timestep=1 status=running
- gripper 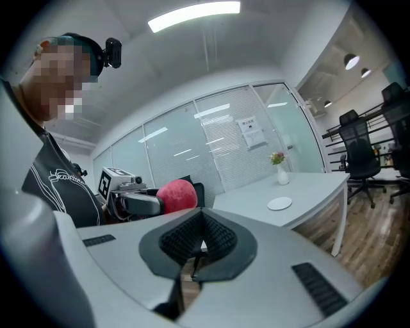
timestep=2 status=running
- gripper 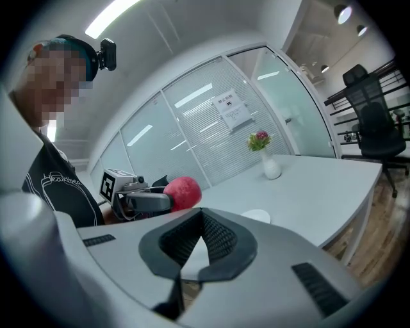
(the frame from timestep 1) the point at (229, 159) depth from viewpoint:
1.42 m
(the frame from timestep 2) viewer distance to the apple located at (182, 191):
0.17 m
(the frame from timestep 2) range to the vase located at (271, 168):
0.52 m
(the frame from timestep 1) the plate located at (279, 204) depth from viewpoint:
0.49 m
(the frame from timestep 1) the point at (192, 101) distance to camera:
1.60 m
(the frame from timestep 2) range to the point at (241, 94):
1.07 m
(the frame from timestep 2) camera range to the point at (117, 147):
1.52 m
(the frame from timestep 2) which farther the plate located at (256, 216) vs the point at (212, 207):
The point at (212, 207)
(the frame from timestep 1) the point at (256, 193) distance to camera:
0.86 m
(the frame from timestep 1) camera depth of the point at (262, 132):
1.39 m
